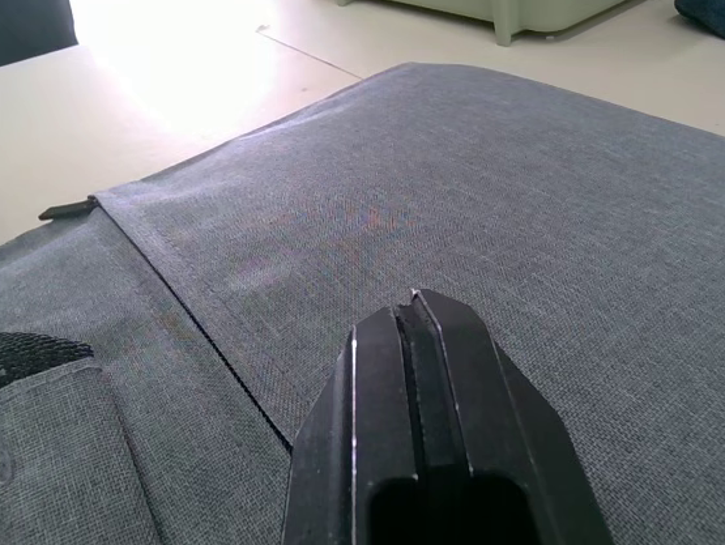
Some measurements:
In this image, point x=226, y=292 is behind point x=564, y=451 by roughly 0.070 meters.
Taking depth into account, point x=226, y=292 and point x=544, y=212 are 0.091 meters apart.
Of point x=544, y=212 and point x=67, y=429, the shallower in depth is point x=67, y=429.
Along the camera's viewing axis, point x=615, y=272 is 0.125 meters out.
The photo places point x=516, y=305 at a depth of 0.117 meters.
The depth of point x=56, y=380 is 0.114 meters.
